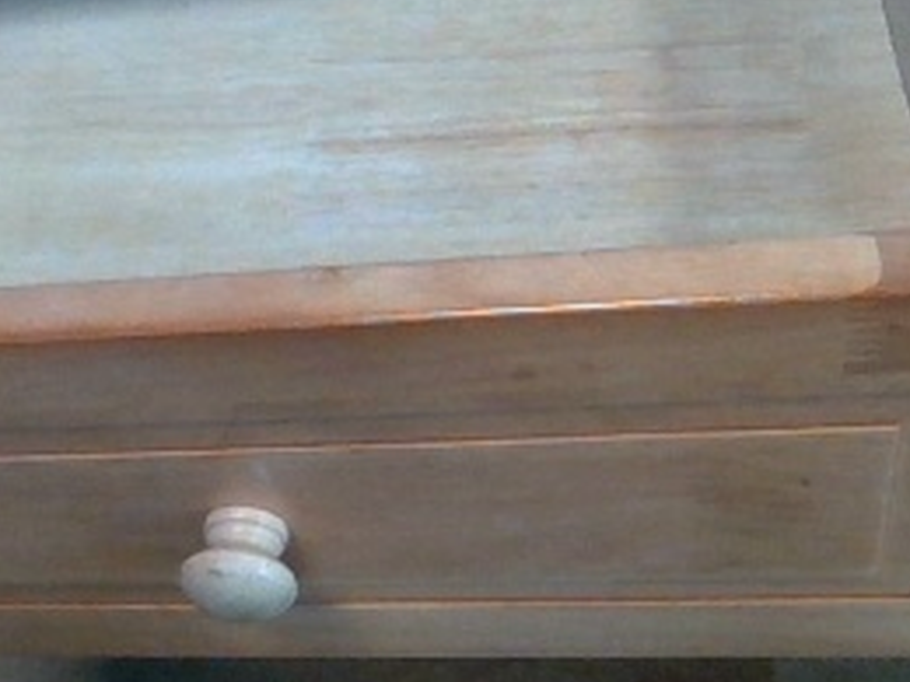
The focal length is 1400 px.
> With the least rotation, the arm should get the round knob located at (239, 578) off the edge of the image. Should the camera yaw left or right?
Right.
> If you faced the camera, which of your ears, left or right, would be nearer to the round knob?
Right.
